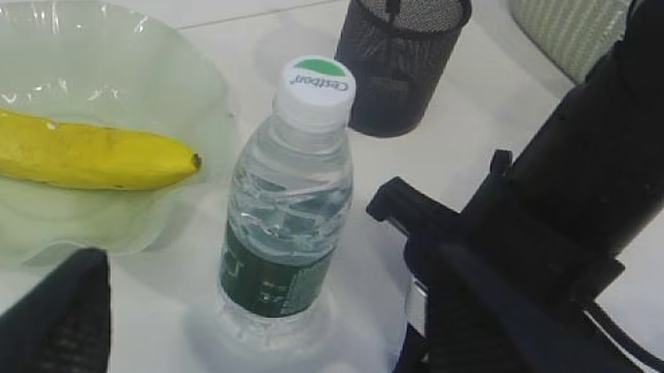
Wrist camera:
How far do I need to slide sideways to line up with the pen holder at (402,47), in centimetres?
The lateral move that lines the hand up with the pen holder at (402,47) is 9.1cm to the right.

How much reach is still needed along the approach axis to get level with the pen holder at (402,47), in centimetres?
Measured along the approach axis, the fingertips are short of the pen holder at (402,47) by 33.0cm.

